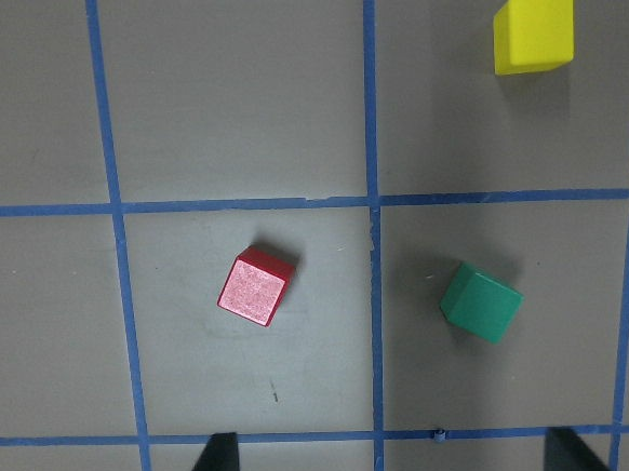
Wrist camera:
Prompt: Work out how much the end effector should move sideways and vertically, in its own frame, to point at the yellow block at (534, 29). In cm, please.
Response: 12.9 centimeters right, then 21.0 centimeters up

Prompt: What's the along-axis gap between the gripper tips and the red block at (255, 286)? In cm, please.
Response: 26.9 centimeters

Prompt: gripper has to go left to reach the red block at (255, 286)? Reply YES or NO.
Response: YES

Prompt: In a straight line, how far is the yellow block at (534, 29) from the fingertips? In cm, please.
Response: 35.3 centimeters

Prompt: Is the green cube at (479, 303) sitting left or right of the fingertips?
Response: Right

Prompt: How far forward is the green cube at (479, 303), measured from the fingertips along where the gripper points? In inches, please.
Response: 10.7 inches

